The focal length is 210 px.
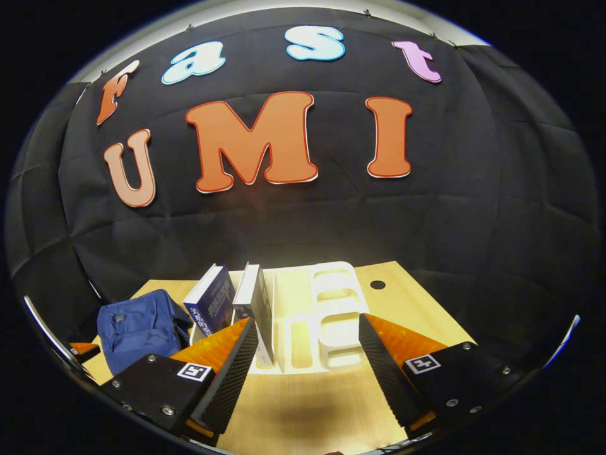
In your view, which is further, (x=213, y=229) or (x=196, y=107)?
(x=213, y=229)

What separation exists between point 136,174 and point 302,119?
22.08 inches

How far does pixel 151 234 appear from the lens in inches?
22.62

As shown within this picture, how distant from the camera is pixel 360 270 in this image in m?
0.741

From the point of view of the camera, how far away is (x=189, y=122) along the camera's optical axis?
1.426ft

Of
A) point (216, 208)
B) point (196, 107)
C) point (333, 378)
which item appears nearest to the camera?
point (333, 378)

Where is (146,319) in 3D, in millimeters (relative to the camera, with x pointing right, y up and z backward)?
(-408, -270, -356)

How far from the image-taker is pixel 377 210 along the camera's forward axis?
640mm

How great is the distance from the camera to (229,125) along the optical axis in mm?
460

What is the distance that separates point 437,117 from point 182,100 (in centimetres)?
83.2

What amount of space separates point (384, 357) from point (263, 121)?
57.6 cm

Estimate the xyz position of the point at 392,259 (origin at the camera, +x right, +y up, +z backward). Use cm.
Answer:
(36.2, -14.3, -75.0)

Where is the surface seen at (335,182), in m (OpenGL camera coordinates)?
(0.096, 0.149, -0.581)

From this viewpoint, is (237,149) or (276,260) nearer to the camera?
(237,149)

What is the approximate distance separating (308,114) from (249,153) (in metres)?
0.207

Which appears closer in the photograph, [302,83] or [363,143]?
[302,83]

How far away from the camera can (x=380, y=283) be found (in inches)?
25.52

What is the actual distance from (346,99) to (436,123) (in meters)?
0.348

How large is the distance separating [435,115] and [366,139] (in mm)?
327

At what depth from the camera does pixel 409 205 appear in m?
0.642

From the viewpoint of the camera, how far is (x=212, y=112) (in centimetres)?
43.1

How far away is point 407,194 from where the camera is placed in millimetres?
623

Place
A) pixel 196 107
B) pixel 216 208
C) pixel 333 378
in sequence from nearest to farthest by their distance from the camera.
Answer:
pixel 333 378 → pixel 196 107 → pixel 216 208
